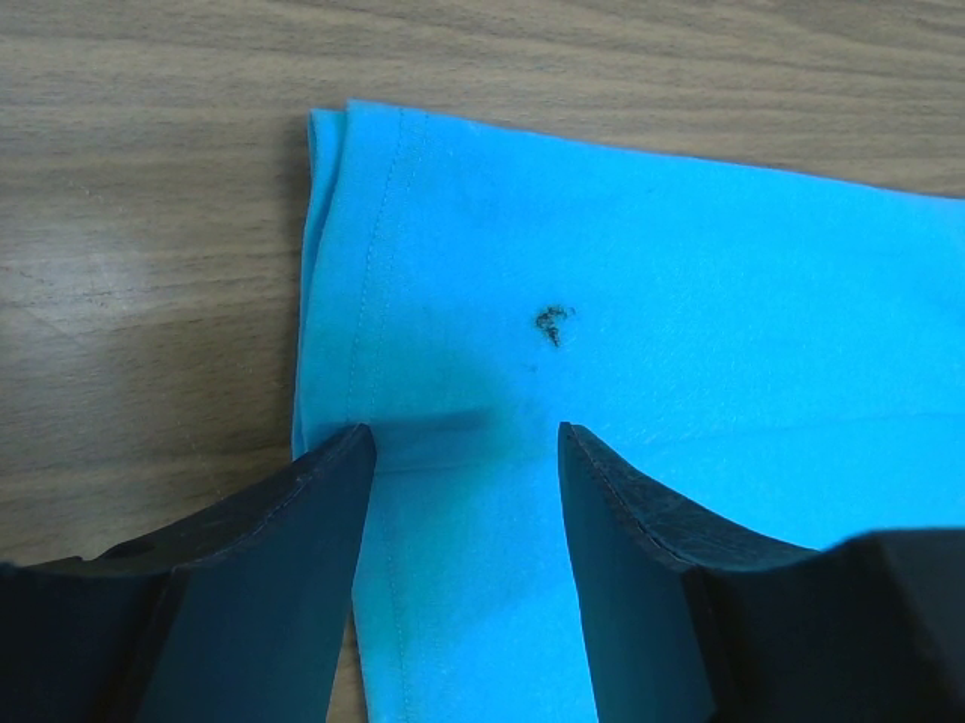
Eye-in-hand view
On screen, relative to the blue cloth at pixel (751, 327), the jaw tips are lower.
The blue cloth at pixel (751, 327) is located 11.1 cm from the end effector's fingertips.
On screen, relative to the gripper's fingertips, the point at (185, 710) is lower.
